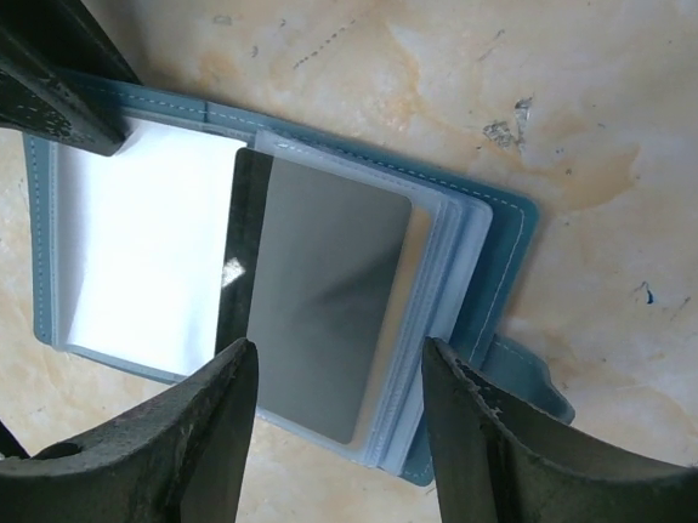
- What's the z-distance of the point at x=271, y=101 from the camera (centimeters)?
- 15.6 cm from the camera.
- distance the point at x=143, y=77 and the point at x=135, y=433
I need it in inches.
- The distance is about 5.0 in.
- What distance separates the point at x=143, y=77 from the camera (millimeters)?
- I'd say 168 mm.
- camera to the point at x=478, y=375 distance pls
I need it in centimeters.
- I'd estimate 11.3 cm.
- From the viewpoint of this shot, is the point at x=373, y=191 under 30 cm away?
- yes
